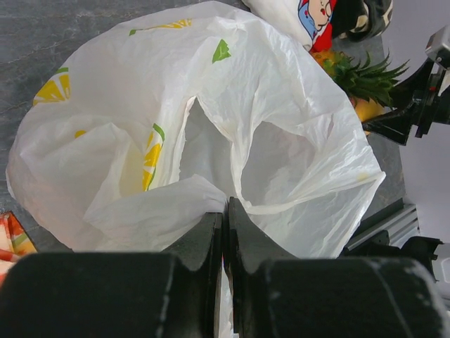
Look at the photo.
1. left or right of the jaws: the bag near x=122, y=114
left
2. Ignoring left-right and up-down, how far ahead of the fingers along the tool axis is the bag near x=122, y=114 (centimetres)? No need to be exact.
9 cm
